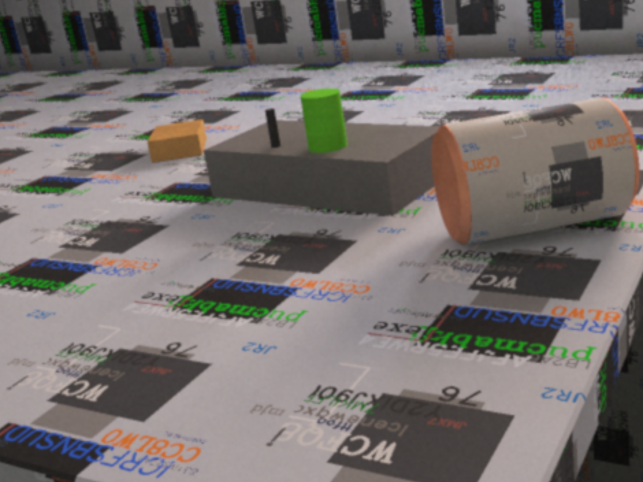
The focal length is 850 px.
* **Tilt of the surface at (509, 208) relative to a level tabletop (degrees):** 78°
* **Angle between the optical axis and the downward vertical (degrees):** 68°
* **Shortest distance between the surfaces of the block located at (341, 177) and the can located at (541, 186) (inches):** 1.5 in
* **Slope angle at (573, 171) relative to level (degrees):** 78°
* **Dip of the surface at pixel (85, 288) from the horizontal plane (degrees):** 0°
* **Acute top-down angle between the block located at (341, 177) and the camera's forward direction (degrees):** 51°
